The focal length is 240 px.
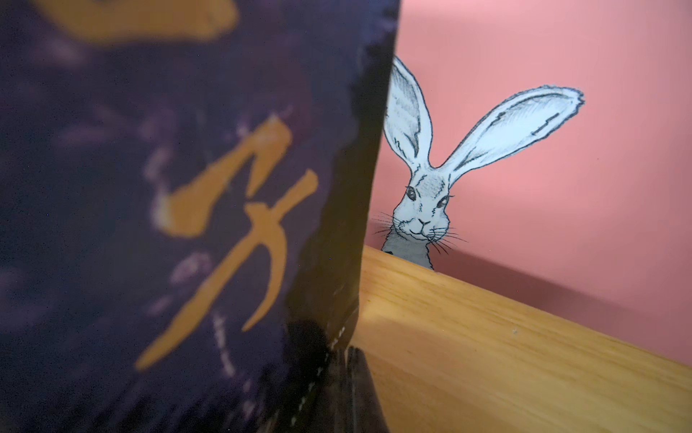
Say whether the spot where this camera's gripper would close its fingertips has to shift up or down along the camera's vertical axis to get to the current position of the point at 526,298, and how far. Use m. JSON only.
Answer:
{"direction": "down", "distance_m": 0.031}

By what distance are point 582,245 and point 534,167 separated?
0.09m

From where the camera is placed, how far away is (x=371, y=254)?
5.88 inches

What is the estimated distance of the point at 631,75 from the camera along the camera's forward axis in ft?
0.53

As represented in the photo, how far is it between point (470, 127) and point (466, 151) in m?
0.02

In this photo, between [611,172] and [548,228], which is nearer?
[611,172]

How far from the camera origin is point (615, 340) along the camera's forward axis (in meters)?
0.12

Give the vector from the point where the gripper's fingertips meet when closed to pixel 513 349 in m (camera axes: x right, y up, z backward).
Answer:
(0.081, -0.004, -0.019)

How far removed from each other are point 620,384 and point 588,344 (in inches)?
0.63

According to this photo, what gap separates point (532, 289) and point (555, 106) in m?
0.19

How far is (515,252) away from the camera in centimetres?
26.3

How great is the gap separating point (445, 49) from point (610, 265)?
0.789 feet

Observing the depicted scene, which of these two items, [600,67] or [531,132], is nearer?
[600,67]

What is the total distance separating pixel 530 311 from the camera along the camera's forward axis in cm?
12.7

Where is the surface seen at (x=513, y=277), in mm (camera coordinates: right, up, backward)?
(197, -57, -280)

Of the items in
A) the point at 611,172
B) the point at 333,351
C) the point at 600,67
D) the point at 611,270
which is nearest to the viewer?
the point at 333,351

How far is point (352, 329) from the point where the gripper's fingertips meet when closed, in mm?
20

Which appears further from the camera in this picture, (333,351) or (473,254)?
(473,254)

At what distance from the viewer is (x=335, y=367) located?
0.08 m

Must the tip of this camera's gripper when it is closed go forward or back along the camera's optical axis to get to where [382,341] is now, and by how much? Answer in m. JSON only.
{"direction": "forward", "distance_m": 0.019}

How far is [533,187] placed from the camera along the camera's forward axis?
8.72 inches

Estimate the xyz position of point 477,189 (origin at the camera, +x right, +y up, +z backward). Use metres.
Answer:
(0.135, 0.033, -0.244)

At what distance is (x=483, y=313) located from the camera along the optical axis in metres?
0.12

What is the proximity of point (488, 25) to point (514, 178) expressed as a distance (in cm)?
12.0

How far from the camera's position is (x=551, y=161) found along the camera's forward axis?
20.5 cm

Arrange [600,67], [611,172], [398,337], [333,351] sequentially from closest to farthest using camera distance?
[333,351] → [398,337] → [600,67] → [611,172]

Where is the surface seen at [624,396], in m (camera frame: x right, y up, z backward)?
(0.119, -0.068, -0.102)
